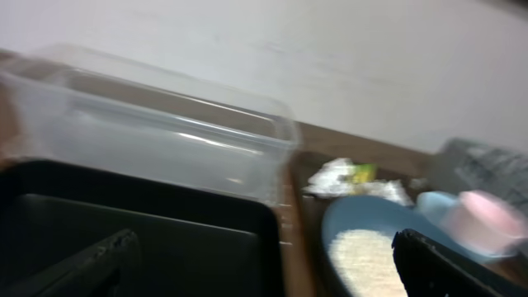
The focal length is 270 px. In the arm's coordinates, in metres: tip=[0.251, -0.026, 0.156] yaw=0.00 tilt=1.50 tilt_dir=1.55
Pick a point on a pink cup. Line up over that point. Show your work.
Pink cup: pixel (483, 223)
Going straight down, the gripper lands: below the image
Gap right in the image ~ 0.296 m
Gap up in the image ~ 0.166 m
Image right, in the arm's axes = (cos(yaw), sin(yaw)) = (cos(0.00), sin(0.00)) = (1.000, 0.000)
Image up, in the arm's axes = (-sin(yaw), cos(yaw)) = (0.000, 1.000)
Move = gap right * image right + gap up * image up = 0.296 * (1.000, 0.000) + 0.166 * (0.000, 1.000) = (0.296, 0.166) m
Target = tip + move = (0.251, -0.026) + (0.296, 0.166) = (0.547, 0.140) m
Length of the move = sqrt(0.296**2 + 0.166**2) = 0.339 m
Lined up already (within 0.02 m)? 0.339 >= 0.02, so no
